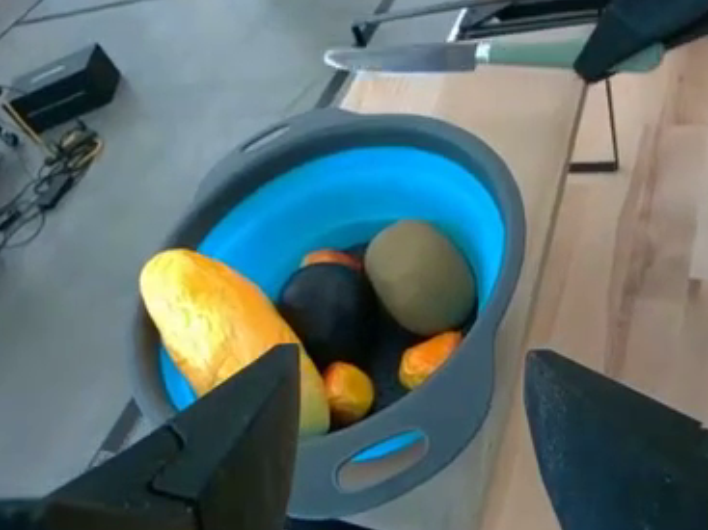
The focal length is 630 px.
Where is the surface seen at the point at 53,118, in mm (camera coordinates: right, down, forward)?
(-1515, -738, 3130)

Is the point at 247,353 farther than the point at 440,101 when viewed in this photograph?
No

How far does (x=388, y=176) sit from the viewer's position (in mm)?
352

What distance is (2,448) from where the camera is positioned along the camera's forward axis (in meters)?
1.858

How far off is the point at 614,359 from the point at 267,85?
237.6cm

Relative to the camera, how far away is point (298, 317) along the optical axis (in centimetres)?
31.6

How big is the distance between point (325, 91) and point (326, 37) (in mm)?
403

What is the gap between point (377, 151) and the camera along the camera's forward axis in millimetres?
350

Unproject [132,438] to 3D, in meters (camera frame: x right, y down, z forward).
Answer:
(-0.601, 0.470, 1.687)

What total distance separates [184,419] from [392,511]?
0.759 ft

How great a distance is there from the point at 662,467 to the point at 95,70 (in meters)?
3.387

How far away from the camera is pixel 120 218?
7.878 ft

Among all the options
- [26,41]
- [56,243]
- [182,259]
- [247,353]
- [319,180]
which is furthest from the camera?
[26,41]

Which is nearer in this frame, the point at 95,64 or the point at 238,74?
the point at 238,74

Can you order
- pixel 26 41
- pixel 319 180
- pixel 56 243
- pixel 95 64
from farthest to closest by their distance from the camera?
1. pixel 26 41
2. pixel 95 64
3. pixel 56 243
4. pixel 319 180

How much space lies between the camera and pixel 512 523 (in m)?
0.402

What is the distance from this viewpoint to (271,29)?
2.945 m

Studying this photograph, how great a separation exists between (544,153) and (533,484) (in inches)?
8.57

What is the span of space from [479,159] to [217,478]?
252 mm

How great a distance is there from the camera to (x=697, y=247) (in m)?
0.477

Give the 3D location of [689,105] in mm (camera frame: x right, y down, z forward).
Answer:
(310, -148, 571)

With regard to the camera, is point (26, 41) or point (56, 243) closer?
point (56, 243)

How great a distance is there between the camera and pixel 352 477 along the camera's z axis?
0.219 metres
